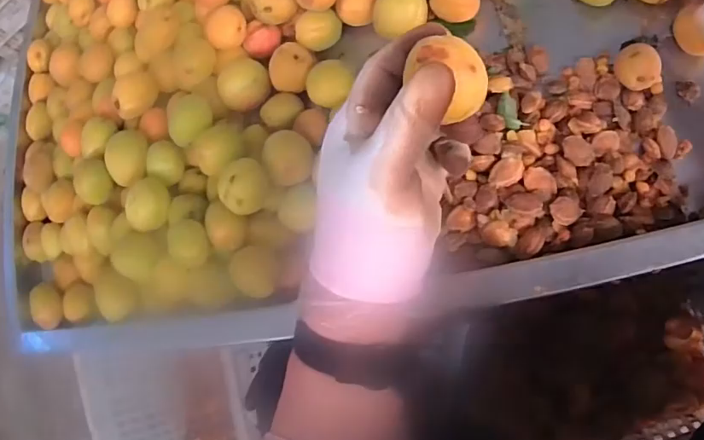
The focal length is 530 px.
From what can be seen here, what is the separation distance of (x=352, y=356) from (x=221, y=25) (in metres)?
0.308

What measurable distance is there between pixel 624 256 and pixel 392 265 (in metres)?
0.166

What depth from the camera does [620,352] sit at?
55.7cm

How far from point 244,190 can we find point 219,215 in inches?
1.77

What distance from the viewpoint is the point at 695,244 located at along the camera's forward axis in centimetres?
29.1

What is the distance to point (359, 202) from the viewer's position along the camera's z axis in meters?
0.253

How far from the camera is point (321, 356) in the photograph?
285 millimetres

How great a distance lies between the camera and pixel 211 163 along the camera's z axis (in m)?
0.422

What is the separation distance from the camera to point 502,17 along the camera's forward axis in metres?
0.410

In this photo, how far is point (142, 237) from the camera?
44.7 centimetres

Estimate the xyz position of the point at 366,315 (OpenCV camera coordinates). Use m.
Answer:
(0.006, 0.049, 0.270)

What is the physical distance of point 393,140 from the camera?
9.70 inches

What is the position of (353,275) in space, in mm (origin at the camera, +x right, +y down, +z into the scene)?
(0, 27, 263)

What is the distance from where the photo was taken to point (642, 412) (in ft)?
1.737

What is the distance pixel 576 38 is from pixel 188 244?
0.373 m

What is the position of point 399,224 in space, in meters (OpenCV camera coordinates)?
(0.023, 0.002, 0.257)
